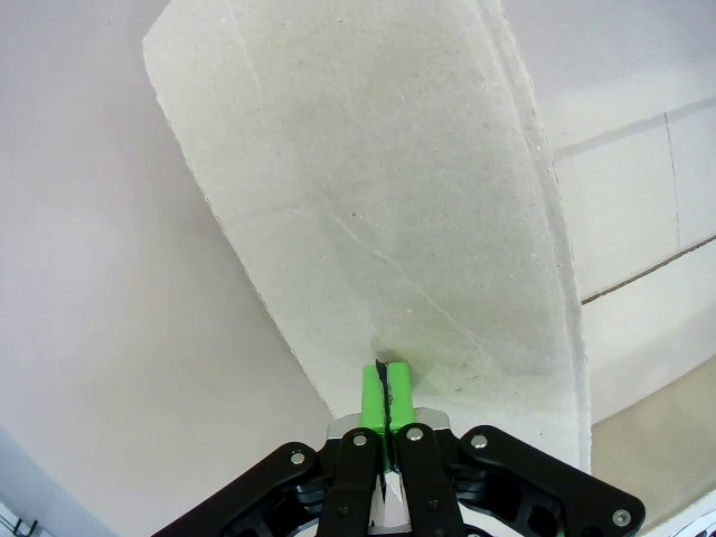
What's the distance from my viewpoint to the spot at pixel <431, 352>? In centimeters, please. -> Maybe 13.7 centimeters.
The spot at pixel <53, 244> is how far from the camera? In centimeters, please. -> Estimated at 20.0 centimeters.
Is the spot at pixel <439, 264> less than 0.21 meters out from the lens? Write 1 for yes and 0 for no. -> 1
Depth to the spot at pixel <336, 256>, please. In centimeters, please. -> The camera is 13.1 centimeters from the spot at pixel <336, 256>.
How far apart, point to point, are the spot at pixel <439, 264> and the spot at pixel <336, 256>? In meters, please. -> It's about 0.034 meters.
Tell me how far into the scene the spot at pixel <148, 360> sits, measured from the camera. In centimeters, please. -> Around 23.5 centimeters.
